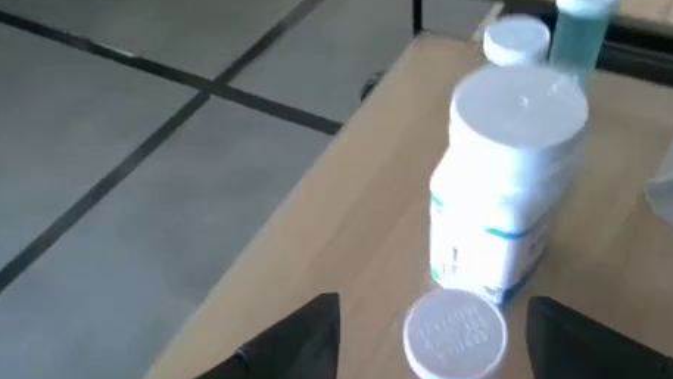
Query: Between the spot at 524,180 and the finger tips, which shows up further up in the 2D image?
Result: The spot at 524,180.
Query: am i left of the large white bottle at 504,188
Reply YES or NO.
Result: YES.
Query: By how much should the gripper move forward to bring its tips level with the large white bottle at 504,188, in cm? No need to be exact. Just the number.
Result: 4
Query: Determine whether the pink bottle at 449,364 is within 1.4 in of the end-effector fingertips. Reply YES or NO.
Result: YES.
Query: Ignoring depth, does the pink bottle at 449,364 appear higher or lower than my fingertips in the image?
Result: Lower.
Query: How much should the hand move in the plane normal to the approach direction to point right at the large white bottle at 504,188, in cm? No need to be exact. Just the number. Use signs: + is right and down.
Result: [2, -2]
